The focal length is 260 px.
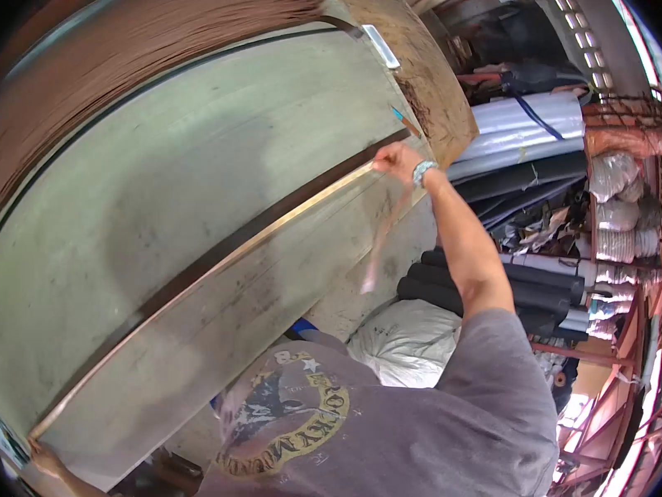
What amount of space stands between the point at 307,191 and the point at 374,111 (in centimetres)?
31.0

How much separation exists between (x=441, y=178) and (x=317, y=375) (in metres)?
0.38

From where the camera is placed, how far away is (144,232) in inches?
13.63

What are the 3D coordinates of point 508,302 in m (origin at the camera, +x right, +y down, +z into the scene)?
(0.249, 0.073, 0.287)

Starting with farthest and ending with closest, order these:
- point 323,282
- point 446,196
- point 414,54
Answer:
point 414,54
point 323,282
point 446,196

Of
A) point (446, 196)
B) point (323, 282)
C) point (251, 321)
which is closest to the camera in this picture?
point (446, 196)

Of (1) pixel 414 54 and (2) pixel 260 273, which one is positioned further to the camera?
(1) pixel 414 54

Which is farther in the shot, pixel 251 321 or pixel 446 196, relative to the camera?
pixel 251 321

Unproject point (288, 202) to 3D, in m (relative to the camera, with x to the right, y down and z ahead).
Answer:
(-0.085, -0.093, 0.503)

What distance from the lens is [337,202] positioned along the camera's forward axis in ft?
1.82

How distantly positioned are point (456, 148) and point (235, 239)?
90.0 cm

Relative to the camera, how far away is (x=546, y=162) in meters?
1.43

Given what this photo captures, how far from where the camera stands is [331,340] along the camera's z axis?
1.860 ft

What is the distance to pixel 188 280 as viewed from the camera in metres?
0.39

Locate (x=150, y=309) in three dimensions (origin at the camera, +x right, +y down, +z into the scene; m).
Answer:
(-0.307, 0.101, 0.344)

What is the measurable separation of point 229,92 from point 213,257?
0.33 metres

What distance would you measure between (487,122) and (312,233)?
2.00 meters

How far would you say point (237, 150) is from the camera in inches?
16.91

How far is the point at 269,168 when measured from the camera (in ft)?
1.52

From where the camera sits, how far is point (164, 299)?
1.189 ft

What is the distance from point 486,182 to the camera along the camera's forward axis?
2.04 meters

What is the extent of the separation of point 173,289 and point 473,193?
2.60 metres

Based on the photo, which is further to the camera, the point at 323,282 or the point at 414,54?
the point at 414,54
